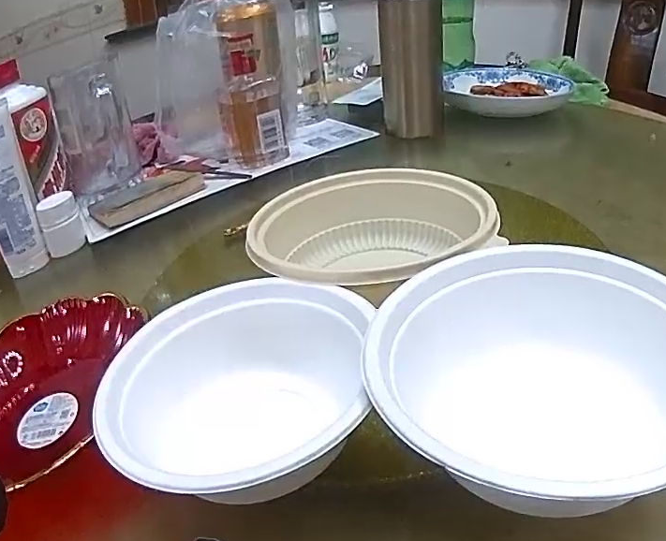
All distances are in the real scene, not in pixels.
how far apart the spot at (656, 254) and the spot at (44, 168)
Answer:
55.2 cm
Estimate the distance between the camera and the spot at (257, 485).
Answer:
18.3 cm
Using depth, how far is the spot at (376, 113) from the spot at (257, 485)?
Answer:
57.3 cm
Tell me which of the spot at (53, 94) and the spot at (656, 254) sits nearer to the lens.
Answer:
The spot at (656, 254)
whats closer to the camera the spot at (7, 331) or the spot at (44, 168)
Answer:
The spot at (7, 331)
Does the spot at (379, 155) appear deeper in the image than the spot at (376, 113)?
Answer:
No
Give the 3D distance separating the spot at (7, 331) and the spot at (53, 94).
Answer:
29.3 cm
